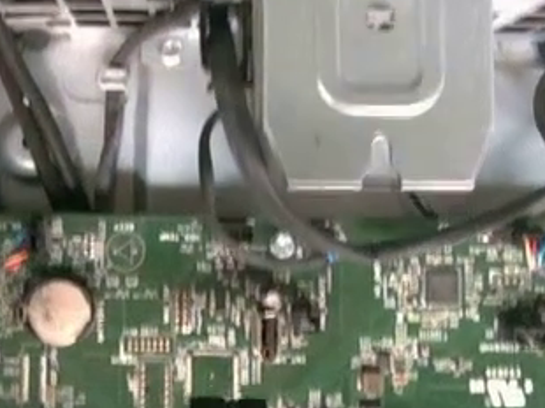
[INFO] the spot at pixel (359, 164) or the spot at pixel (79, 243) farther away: the spot at pixel (79, 243)
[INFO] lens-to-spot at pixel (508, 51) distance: 9.9 inches
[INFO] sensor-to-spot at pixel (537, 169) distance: 10.0 inches
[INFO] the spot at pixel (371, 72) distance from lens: 5.8 inches
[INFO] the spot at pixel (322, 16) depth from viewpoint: 5.7 inches
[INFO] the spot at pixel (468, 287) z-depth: 9.4 inches
